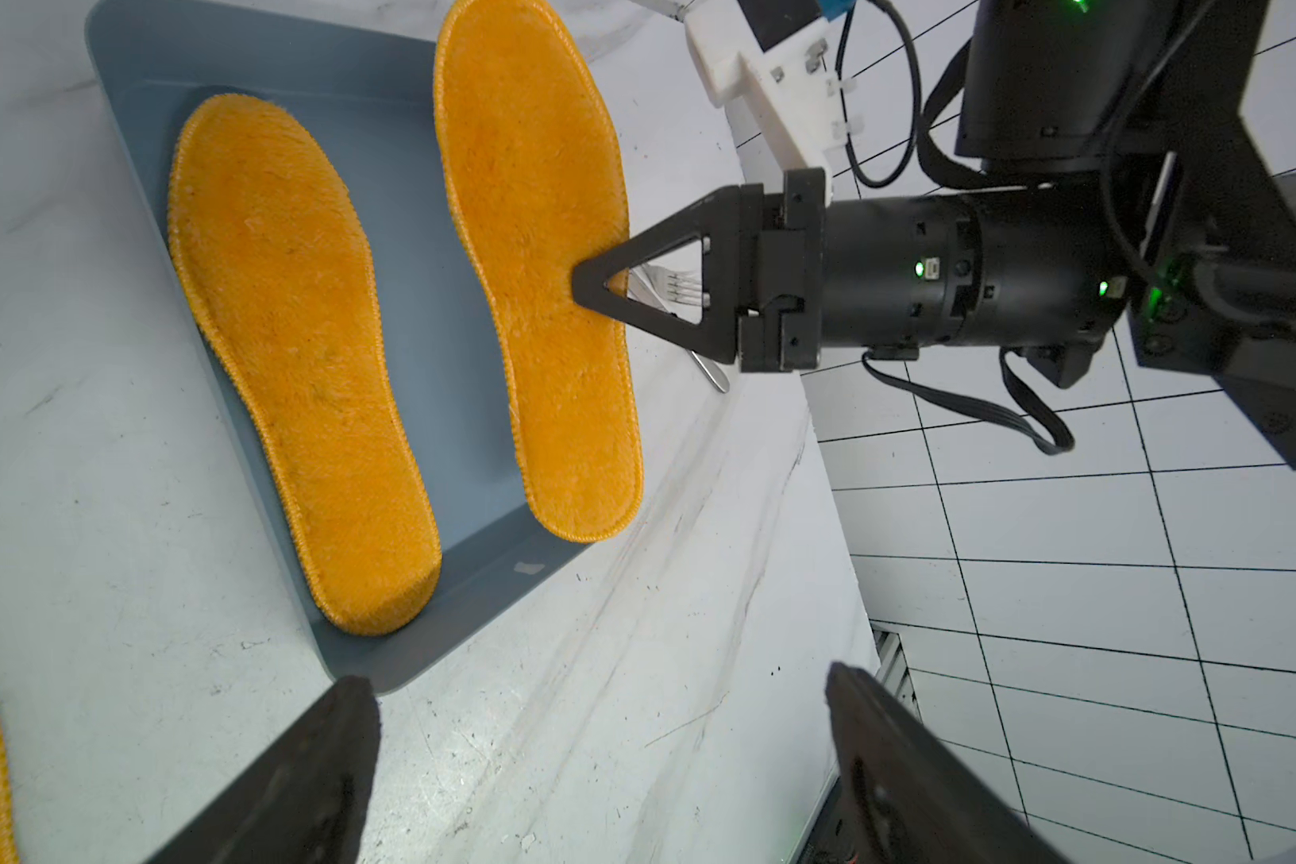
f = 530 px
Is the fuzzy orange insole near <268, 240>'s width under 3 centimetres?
No
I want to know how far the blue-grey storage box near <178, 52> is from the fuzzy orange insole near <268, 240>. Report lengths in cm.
7.9 centimetres
